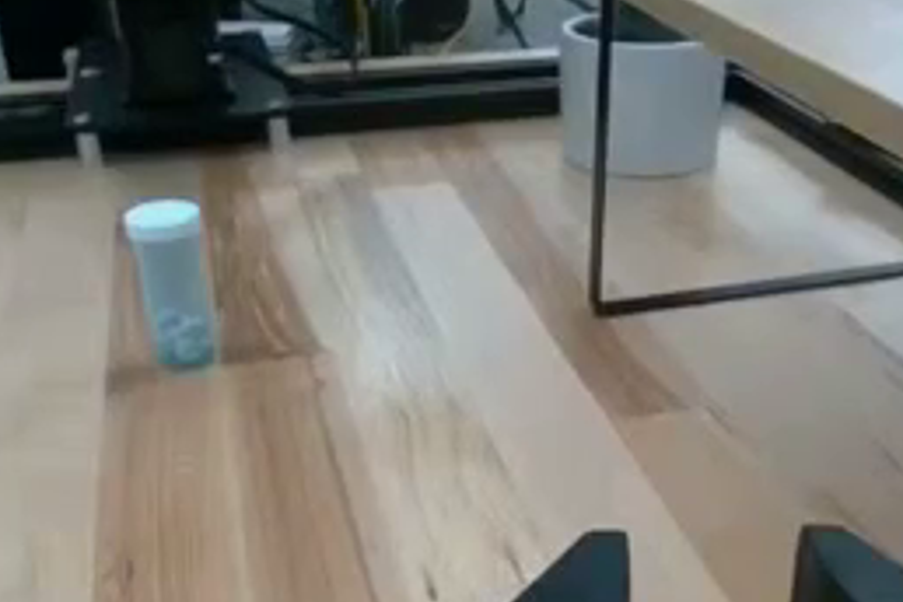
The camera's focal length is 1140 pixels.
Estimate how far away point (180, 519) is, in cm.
35.5
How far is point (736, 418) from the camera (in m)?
0.420
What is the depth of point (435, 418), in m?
0.412
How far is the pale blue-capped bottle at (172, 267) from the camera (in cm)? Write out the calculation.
True size ~ 6.6 cm
Edges: (158, 202), (195, 366)
Size in the image = sqrt((195 - 158)**2 + (366 - 202)**2) = 168 px
Depth = focal length * true size / size in the image = 1140 * 6.6 / 168 = 44.8 cm
